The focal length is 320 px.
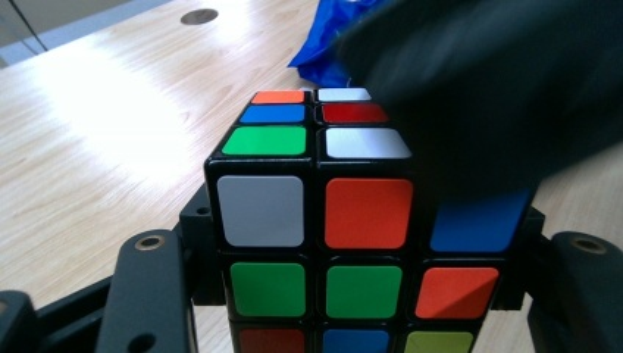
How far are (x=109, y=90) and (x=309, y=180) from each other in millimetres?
331

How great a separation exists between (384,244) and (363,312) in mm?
19

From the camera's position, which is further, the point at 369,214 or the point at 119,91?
the point at 119,91

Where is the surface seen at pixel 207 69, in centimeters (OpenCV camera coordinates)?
(-10.5, -10.9, 32.4)

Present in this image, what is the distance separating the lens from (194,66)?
0.330 m

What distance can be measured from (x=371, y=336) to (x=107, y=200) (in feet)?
0.692

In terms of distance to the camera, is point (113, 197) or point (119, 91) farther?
point (119, 91)

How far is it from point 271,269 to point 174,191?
0.569 feet

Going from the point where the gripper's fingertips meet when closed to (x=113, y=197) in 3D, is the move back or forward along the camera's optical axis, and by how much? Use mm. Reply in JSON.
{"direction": "forward", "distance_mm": 108}

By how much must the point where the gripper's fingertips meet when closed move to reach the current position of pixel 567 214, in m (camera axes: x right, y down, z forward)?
(0.143, 0.020, 0.076)

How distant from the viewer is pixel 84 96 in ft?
1.008

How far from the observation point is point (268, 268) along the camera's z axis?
2.73 inches

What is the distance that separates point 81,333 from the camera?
6.4cm

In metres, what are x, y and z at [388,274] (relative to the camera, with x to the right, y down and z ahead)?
(0.017, 0.021, 0.068)

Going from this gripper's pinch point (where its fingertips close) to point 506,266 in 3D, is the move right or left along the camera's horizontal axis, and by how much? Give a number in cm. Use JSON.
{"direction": "right", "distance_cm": 3.1}

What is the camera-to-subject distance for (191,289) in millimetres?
77

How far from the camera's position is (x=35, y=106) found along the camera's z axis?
30.1 centimetres

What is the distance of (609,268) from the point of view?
2.40 inches

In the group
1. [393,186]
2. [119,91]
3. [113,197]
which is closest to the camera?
[393,186]

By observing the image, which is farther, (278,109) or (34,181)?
(34,181)

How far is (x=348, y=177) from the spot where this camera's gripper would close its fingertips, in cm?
5.2

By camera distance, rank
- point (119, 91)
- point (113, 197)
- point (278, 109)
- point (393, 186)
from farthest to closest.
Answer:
point (119, 91)
point (113, 197)
point (278, 109)
point (393, 186)

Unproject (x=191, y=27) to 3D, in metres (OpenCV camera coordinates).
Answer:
(-0.149, -0.186, 0.395)

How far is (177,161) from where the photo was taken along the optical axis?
0.239 m

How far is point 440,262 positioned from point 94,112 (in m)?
0.324

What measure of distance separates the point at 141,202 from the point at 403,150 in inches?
8.05

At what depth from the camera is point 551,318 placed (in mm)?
67
